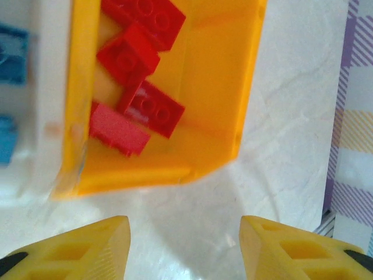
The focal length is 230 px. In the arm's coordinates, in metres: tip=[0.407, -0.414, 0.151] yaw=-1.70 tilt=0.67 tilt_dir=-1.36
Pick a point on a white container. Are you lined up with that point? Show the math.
White container: pixel (49, 87)
Where the gripper would land if it went straight down: (111, 167)
Offset right in the picture ≈ -0.035 m
Offset up in the picture ≈ 0.056 m
Picture right, in the arm's axes = (cos(yaw), sin(yaw)) = (cos(-1.70), sin(-1.70)) = (-0.129, -0.992)
Picture up, in the arm's axes = (-sin(yaw), cos(yaw)) = (0.992, -0.129)
Move = offset right × picture right + offset up × picture up = -0.035 × (-0.129, -0.992) + 0.056 × (0.992, -0.129) = (0.060, 0.027) m
Target = tip + move = (0.407, -0.414) + (0.060, 0.027) = (0.467, -0.387) m
Length of the move = √(0.060² + 0.027²) = 0.066 m
Lined up (within 0.02 m)? 0.066 ≥ 0.02, so no
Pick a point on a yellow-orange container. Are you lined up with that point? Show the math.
Yellow-orange container: pixel (216, 87)
Where the gripper would land if it went straight down: (111, 167)
Offset right in the picture ≈ 0.084 m
Offset up in the picture ≈ 0.053 m
Picture right, in the arm's axes = (cos(yaw), sin(yaw)) = (cos(-1.70), sin(-1.70)) = (-0.129, -0.992)
Picture up, in the arm's axes = (-sin(yaw), cos(yaw)) = (0.992, -0.129)
Move = offset right × picture right + offset up × picture up = 0.084 × (-0.129, -0.992) + 0.053 × (0.992, -0.129) = (0.042, -0.090) m
Target = tip + move = (0.407, -0.414) + (0.042, -0.090) = (0.449, -0.504) m
Length of the move = √(0.042² + (-0.090)²) = 0.099 m
Lined up (within 0.02 m)? 0.099 ≥ 0.02, so no
